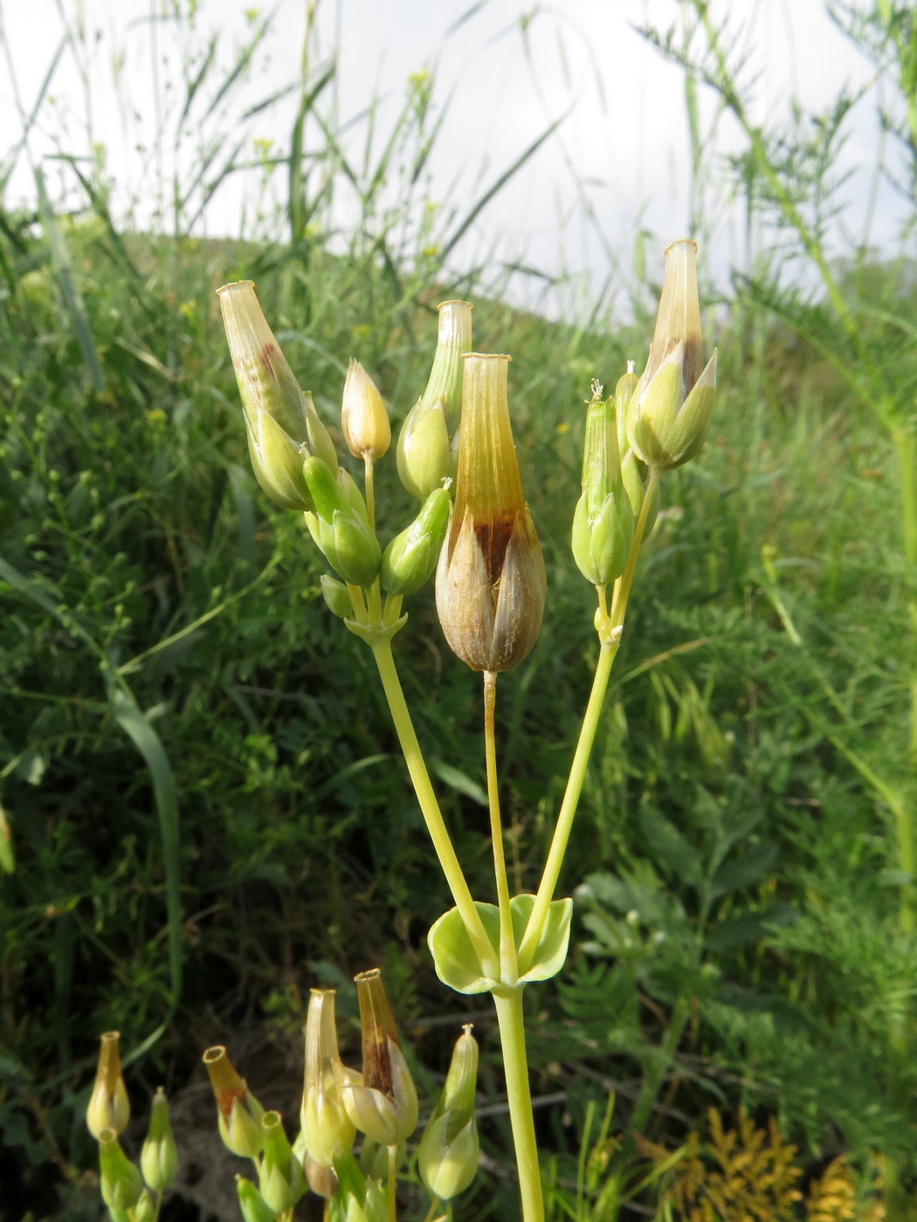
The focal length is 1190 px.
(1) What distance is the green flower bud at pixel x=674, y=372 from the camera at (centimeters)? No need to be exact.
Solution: Around 10 cm.
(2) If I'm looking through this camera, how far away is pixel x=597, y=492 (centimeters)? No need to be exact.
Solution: Around 10 cm.
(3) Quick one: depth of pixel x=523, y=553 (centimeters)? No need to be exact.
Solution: Around 9 cm.
